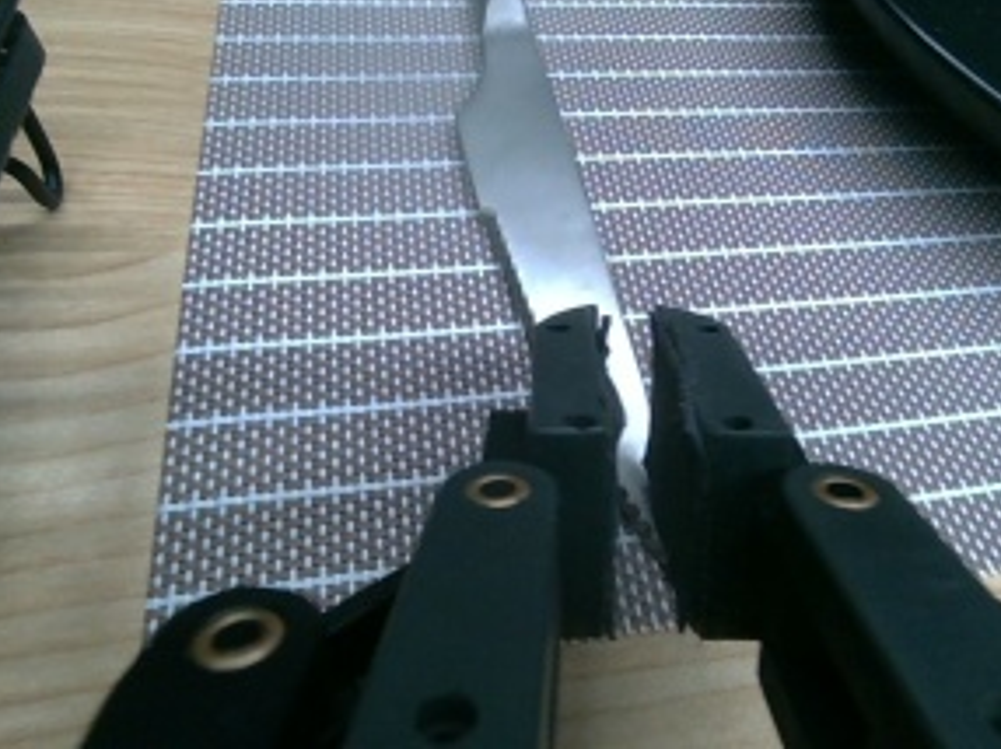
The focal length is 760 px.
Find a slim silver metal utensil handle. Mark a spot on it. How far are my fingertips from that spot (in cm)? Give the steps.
Where the fingertips would meet: pixel (620, 382), depth ≈ 11.4 cm
Slim silver metal utensil handle: pixel (512, 134), depth ≈ 15.2 cm
Ahead = object depth - fingertip depth = 15.2 - 11.4 = 3.8 cm
Right of the fingertips ≈ -1.8 cm
Down from the fingertips ≈ -4.7 cm
Straight-line distance = √(ahead² + right² + down²) = √(3.8² + (-1.8)² + (-4.7)²) = 6.3 cm
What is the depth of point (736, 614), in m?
0.078
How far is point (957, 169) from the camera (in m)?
0.164
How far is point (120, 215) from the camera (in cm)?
13.1
